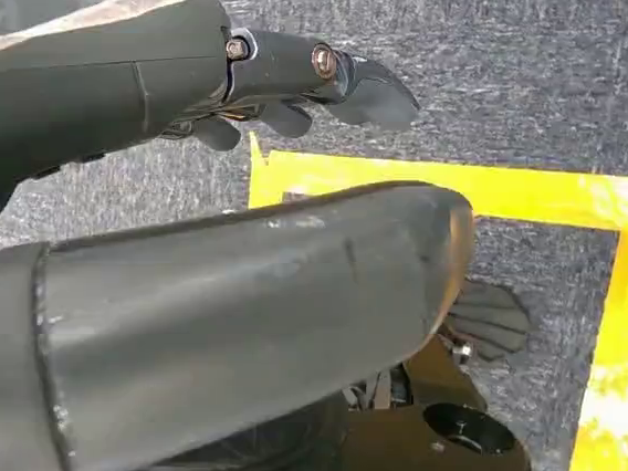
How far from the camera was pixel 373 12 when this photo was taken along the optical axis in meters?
0.599

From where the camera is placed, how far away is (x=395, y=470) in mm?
196

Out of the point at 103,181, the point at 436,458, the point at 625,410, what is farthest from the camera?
the point at 103,181

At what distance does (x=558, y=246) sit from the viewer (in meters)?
0.534

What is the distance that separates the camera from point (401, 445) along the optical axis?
8.43 inches

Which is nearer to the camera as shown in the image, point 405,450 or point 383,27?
point 405,450

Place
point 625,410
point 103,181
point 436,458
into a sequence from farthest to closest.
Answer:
point 103,181 > point 625,410 > point 436,458

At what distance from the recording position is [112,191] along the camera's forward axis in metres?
0.826

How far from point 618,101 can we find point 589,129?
0.123 feet

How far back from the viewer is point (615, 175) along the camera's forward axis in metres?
0.505

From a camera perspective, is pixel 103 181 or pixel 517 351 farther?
pixel 103 181

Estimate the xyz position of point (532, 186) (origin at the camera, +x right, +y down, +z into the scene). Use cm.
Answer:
(24.5, -5.5, 54.0)

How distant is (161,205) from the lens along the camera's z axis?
778 mm

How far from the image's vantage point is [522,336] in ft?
1.807

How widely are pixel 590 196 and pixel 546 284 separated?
0.107 meters

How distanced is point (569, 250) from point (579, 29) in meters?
0.237

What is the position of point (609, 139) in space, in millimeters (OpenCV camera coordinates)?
(310, -101, 504)

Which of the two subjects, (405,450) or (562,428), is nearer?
(405,450)

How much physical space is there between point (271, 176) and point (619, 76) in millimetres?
431

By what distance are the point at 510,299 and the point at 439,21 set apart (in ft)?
1.109

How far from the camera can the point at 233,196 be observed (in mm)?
716

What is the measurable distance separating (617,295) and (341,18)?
1.526 feet

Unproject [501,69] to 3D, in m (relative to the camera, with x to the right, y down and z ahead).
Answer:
(0.212, -0.189, 0.543)
